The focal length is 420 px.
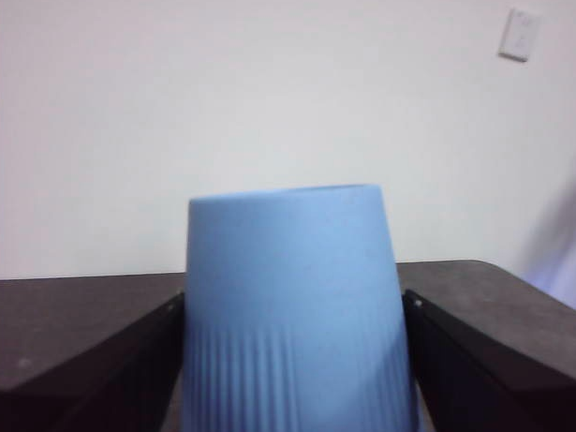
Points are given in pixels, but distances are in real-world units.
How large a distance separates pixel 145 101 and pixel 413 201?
0.555m

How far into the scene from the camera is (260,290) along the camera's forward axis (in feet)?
0.312

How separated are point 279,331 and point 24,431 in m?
0.049

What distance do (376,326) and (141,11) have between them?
2.065 feet

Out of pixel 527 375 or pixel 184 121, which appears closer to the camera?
pixel 527 375

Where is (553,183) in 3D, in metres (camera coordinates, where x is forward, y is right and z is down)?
(1.000, 0.628, -0.077)

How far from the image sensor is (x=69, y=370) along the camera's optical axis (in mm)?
86

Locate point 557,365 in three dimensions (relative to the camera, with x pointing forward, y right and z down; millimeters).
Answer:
(690, 442, 246)

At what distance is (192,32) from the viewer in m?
0.635

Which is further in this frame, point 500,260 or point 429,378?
point 500,260

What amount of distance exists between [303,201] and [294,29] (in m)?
0.664

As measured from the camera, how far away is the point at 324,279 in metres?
0.096

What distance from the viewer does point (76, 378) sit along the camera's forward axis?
83mm

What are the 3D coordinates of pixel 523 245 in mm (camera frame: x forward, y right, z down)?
(1045, 580, 72)

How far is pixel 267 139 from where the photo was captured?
2.408 feet

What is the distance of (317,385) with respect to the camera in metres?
0.093

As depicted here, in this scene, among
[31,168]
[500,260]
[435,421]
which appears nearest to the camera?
[435,421]

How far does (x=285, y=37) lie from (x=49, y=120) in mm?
374

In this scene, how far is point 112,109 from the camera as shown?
24.94 inches

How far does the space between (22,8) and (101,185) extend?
25.1cm

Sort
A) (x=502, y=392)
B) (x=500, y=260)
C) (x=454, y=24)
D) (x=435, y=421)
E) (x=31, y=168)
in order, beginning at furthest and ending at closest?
1. (x=500, y=260)
2. (x=454, y=24)
3. (x=31, y=168)
4. (x=435, y=421)
5. (x=502, y=392)

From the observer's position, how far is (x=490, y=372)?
0.083 metres

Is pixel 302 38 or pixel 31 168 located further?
pixel 302 38
